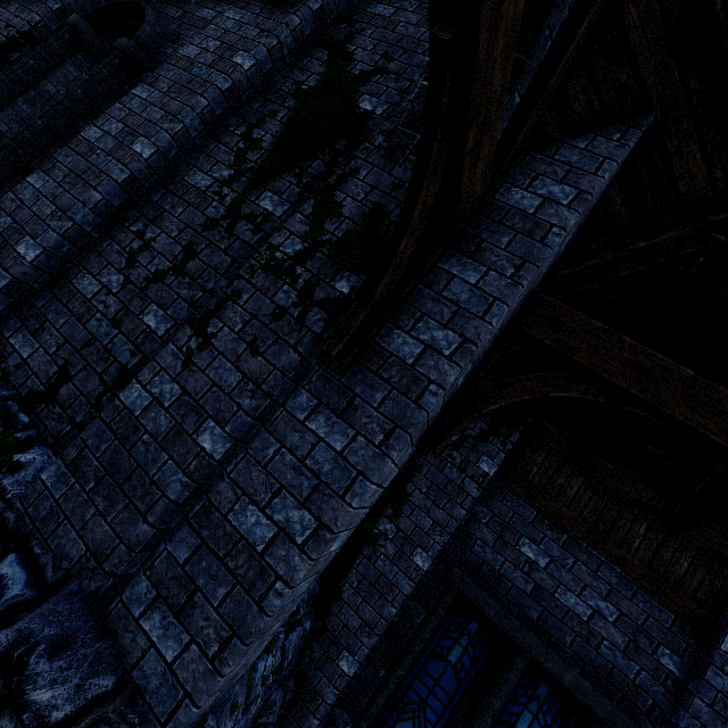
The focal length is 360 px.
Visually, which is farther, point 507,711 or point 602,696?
point 507,711

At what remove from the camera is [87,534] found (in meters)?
2.39

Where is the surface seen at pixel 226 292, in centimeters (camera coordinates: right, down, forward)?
(-109, -57, 290)

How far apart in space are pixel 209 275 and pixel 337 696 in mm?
5004

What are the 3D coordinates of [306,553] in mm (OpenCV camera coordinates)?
(-338, 1113, 2139)

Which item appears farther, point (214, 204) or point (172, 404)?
point (214, 204)

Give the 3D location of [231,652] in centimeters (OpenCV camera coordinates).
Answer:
(-74, 160, 202)

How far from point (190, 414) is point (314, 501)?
1096 millimetres

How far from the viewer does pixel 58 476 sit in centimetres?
257

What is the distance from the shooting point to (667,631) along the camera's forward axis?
4.27 m

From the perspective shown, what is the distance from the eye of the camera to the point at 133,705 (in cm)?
199

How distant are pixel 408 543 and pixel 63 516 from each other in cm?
373

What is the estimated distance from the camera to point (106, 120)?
4.00m

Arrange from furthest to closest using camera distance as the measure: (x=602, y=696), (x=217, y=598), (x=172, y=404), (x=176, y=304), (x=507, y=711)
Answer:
1. (x=507, y=711)
2. (x=602, y=696)
3. (x=176, y=304)
4. (x=172, y=404)
5. (x=217, y=598)

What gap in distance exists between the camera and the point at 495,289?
100 inches

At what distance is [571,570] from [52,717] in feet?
16.8

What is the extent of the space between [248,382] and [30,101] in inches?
227

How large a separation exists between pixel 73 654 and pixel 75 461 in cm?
116

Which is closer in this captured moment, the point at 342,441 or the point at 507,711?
the point at 342,441

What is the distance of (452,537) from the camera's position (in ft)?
16.3

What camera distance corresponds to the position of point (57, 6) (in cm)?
525

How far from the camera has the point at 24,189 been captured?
12.4 ft

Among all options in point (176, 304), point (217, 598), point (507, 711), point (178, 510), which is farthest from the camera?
point (507, 711)
